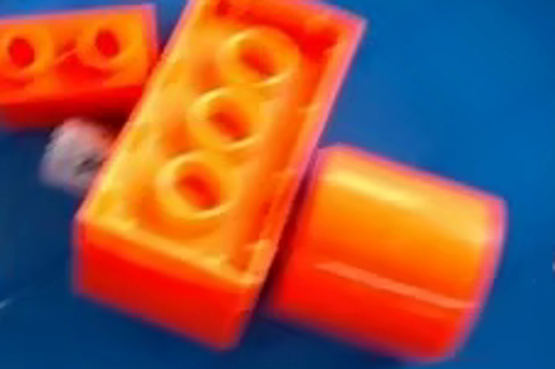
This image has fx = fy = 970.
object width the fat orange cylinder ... 33 millimeters.
